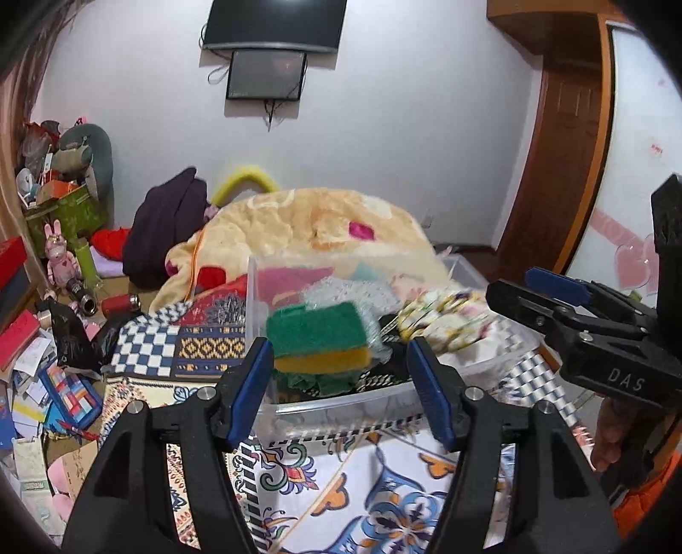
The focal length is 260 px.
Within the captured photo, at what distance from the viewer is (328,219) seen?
2.524ft

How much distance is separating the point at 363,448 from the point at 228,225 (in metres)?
0.696

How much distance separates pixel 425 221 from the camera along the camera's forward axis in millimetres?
1916

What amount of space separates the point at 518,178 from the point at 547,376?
2.288 metres

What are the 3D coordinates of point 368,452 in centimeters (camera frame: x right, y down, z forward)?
(2.2, 14.7, 18.0)

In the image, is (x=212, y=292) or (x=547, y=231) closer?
(x=212, y=292)

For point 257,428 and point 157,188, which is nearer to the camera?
point 257,428

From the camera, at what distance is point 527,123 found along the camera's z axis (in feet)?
5.148

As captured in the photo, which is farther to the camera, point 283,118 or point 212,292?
point 283,118

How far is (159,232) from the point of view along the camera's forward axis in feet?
2.051

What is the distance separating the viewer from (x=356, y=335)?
0.473 feet

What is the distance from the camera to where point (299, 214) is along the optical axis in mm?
764

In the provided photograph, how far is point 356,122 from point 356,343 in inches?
61.03

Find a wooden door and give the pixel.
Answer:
[550,140]

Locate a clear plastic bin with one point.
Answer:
(341, 403)

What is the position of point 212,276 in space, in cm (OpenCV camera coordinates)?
(-29.6, 0.3, 55.4)

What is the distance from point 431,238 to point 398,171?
0.665 metres

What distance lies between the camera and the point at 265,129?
1.263m

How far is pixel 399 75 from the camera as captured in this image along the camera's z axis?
1.235 meters
